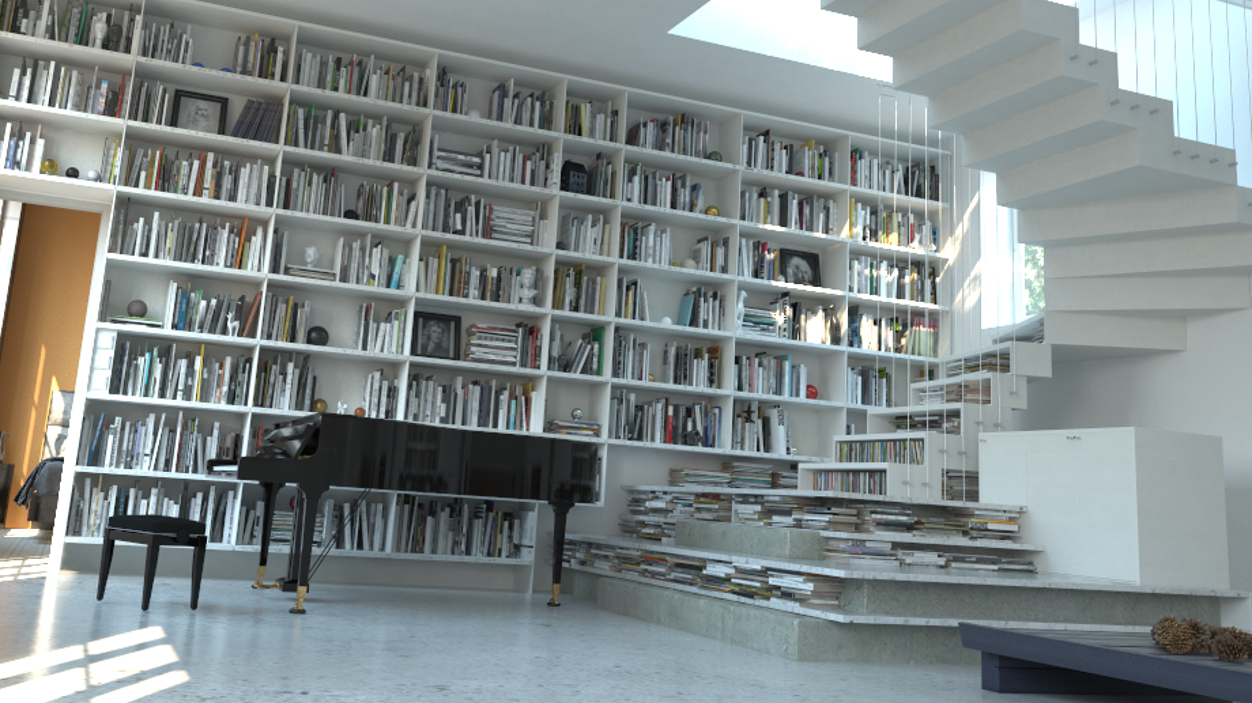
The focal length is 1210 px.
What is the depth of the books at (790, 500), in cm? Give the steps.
Opposite edges: (763, 499), (824, 502)
True size ~ 30.2 cm
Apparent size = sqrt((824 - 763)**2 + (502 - 499)**2) = 61 px
Distance from the camera = focal length * true size / apparent size = 1210 * 30.2 / 61 = 599.0 cm
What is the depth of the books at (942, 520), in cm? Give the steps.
Opposite edges: (915, 521), (962, 521)
True size ~ 22.1 cm
Apparent size = 962 - 915 = 47 px
Distance from the camera = focal length * true size / apparent size = 1210 * 22.1 / 47 = 569.0 cm
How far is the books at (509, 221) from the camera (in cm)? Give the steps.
Opposite edges: (491, 221), (531, 221)
True size ~ 25.1 cm
Apparent size = 531 - 491 = 40 px
Distance from the camera = focal length * true size / apparent size = 1210 * 25.1 / 40 = 759.3 cm
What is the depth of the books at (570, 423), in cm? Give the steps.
Opposite edges: (544, 425), (601, 425)
True size ~ 34.6 cm
Apparent size = 601 - 544 = 57 px
Distance from the camera = focal length * true size / apparent size = 1210 * 34.6 / 57 = 734.5 cm
